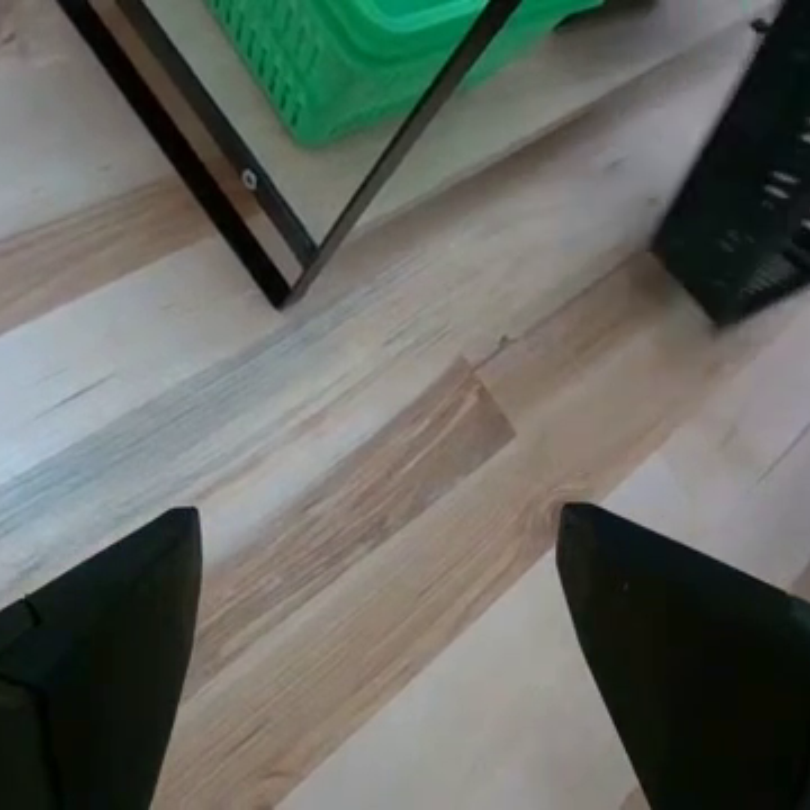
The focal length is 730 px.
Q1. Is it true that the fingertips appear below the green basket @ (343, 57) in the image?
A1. Yes.

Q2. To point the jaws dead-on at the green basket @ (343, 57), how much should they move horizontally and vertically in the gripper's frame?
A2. Go 0.2 cm to the left and 7.9 cm up.

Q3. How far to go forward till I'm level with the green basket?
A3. 12.2 cm.

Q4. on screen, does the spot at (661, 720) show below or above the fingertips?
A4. In the image, the spot at (661, 720) is below the fingertips.

